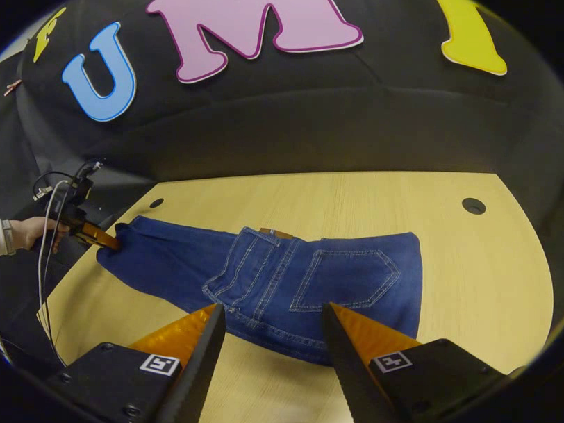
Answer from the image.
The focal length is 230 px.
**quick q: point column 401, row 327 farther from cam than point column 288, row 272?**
No.

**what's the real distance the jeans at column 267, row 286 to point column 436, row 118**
45.9 centimeters.

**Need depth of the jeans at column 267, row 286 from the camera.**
28.7 centimeters.

